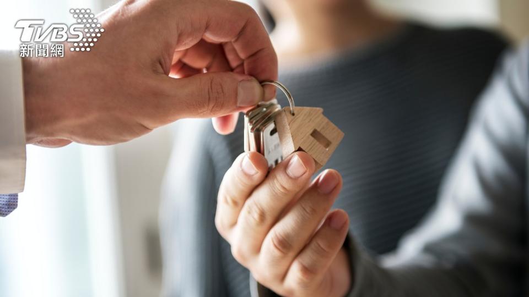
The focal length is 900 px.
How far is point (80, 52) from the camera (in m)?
0.551
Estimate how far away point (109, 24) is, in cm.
56.3
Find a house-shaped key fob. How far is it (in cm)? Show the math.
Location: (307, 133)
Endpoints: (275, 117), (335, 147)
Apparent size = √((335 - 275)² + (147 - 117)²) = 67 px
Real size ≈ 4.5 cm
Depth = focal length × real size / apparent size = 900 × 4.5 / 67 = 60.4 cm
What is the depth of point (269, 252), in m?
0.620
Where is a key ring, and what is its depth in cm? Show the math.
Location: (284, 91)
Endpoints: (270, 80), (293, 114)
Apparent size = √((293 - 270)² + (114 - 80)²) = 41 px
Real size ≈ 2.8 cm
Depth = focal length × real size / apparent size = 900 × 2.8 / 41 = 61.5 cm
